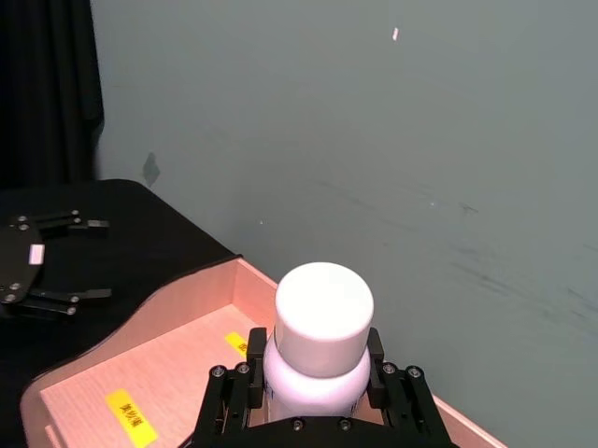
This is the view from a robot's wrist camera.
the cleanser cap at (323, 307) z distance from camera = 0.122 m.
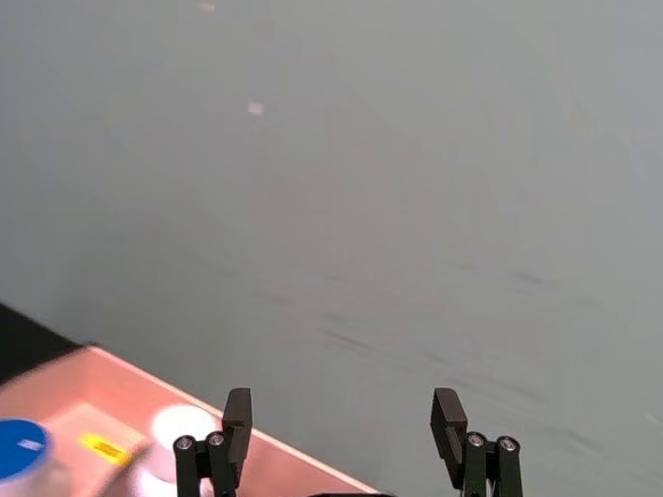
the box at (281, 472) z distance from camera = 0.327 m.
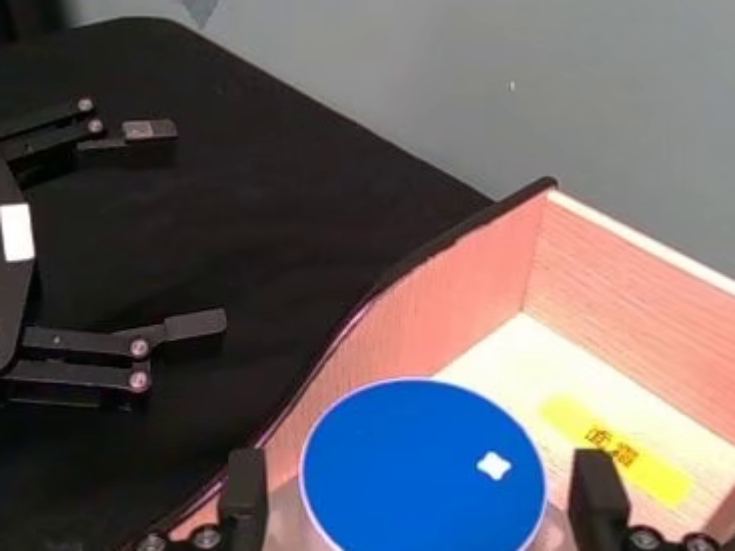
the jar at (423, 489) z distance from camera = 0.149 m.
